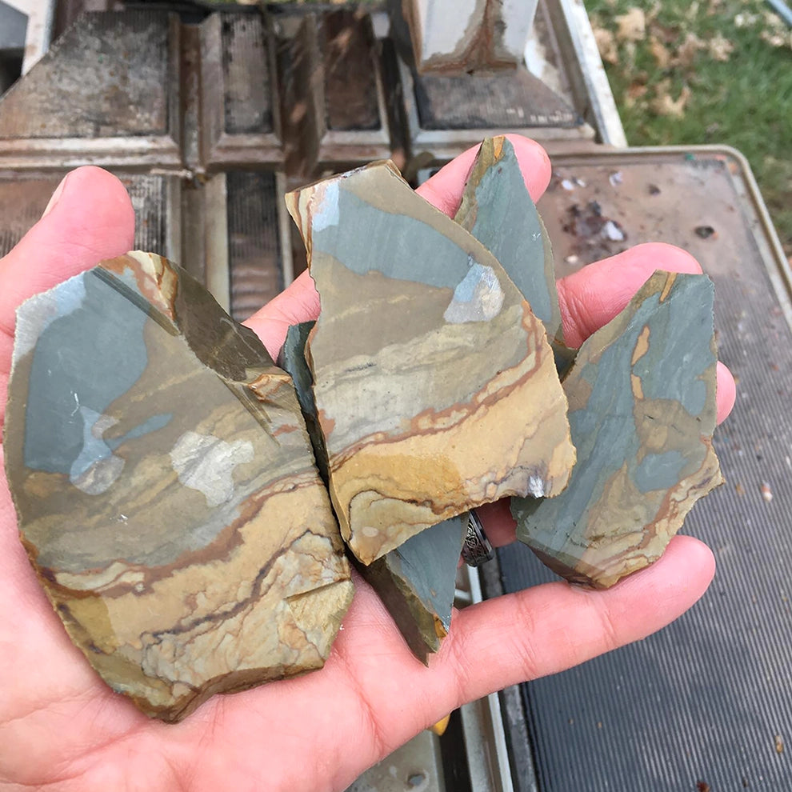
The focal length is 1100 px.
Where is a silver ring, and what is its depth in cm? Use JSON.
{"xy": [476, 542], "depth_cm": 17.6}
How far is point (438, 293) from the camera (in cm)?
16.4
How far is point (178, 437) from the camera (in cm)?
15.8
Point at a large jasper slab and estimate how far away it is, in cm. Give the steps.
Pixel: (422, 364)
Edges: (361, 169), (466, 508)
Apparent size = sqrt((466 - 361)^2 + (508 - 169)^2) = 355 px
Real size ≈ 5.2 cm
Distance = focal length * real size / apparent size = 1100 * 5.2 / 355 = 16.1 cm
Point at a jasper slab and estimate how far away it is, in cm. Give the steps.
Pixel: (168, 490)
Edges: (88, 272), (245, 685)
Apparent size = sqrt((245 - 88)^2 + (685 - 272)^2) = 442 px
Real size ≈ 6.3 cm
Distance = focal length * real size / apparent size = 1100 * 6.3 / 442 = 15.7 cm
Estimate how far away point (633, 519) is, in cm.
16.8
